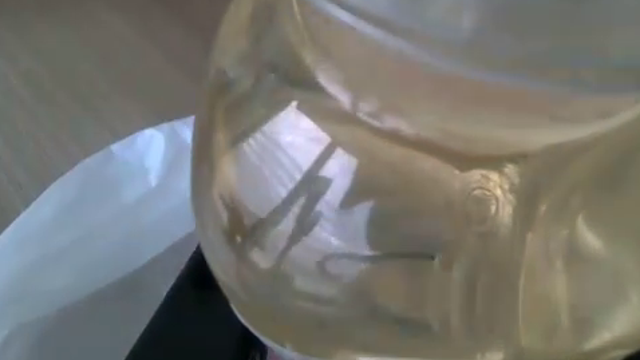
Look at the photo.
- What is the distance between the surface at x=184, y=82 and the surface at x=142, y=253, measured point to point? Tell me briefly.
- ~23.1 cm
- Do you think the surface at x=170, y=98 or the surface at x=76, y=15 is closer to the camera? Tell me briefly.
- The surface at x=170, y=98 is closer to the camera.
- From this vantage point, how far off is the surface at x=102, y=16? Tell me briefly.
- About 57.2 cm from the camera.
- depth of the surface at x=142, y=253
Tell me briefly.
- 34.3 cm, roughly.
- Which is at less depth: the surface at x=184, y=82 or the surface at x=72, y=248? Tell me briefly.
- That's the surface at x=72, y=248.
